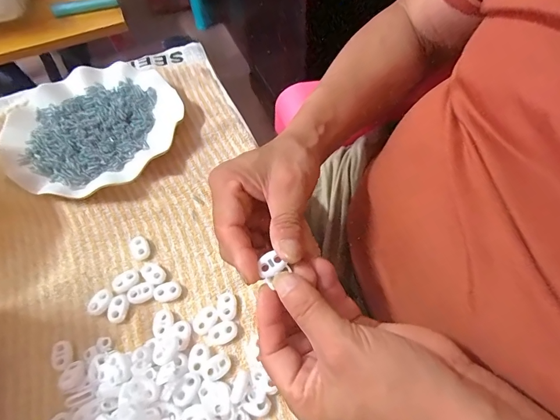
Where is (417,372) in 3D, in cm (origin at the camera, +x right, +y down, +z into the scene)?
(7.0, 8.4, 19.0)

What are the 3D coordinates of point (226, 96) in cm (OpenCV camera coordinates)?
(-6.3, -13.1, 41.3)

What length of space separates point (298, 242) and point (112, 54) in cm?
117.2

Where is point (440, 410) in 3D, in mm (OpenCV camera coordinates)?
(82, 103, 188)

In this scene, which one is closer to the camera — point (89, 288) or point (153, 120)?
point (89, 288)

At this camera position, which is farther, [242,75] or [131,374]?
[242,75]

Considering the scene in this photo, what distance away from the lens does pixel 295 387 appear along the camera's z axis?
0.707 ft

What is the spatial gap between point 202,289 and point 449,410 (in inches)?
7.58

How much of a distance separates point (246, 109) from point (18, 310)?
1096mm

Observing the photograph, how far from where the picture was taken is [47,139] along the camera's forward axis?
36.6cm

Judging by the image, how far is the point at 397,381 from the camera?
0.189 meters

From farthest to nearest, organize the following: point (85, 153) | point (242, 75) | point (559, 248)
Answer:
point (242, 75), point (85, 153), point (559, 248)

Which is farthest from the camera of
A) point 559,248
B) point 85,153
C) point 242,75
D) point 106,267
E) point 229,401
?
point 242,75

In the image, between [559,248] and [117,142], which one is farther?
[117,142]

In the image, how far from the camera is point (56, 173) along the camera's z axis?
1.126 ft

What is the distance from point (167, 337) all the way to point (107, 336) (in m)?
0.052

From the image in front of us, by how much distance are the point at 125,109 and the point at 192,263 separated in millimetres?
201

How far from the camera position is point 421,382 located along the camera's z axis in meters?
0.189

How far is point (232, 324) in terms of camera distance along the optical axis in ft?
0.914

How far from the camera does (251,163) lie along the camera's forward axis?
0.857ft

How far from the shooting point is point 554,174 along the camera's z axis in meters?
0.207

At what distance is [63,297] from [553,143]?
366 mm

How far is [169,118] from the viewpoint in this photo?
0.378m
